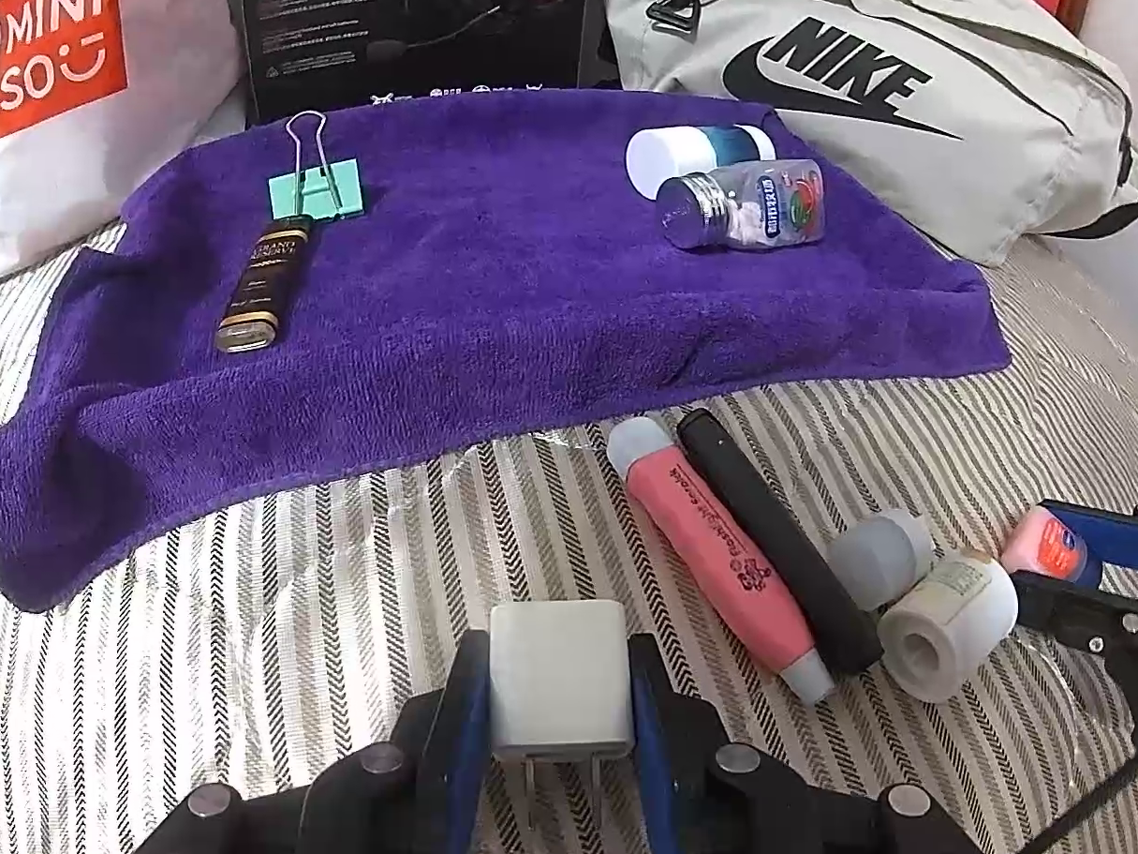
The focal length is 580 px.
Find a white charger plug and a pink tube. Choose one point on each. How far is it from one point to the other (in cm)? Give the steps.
White charger plug: at (559, 682), depth ≈ 9.9 cm
Pink tube: at (716, 556), depth ≈ 13.3 cm
Gap across the image ≈ 4.2 cm
Depth gap = 13.3 - 9.9 = 3.4 cm
Total distance = √(gap across the image² + depth gap²) = √(4.2² + 3.4²) = 5.4 cm
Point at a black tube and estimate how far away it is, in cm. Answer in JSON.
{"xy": [782, 546], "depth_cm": 13.1}
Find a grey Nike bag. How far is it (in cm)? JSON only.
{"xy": [866, 87], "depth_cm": 23.0}
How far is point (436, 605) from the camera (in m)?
0.134
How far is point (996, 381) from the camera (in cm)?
20.1
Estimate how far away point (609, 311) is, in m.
0.141
